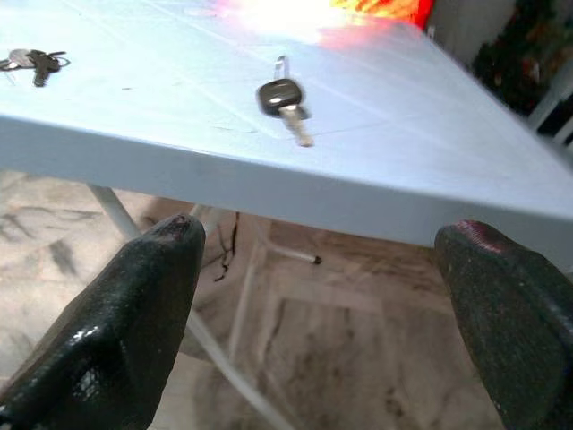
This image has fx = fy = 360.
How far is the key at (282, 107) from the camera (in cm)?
28.4
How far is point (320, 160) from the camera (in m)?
0.223
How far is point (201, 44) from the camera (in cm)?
38.5
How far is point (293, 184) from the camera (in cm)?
22.5
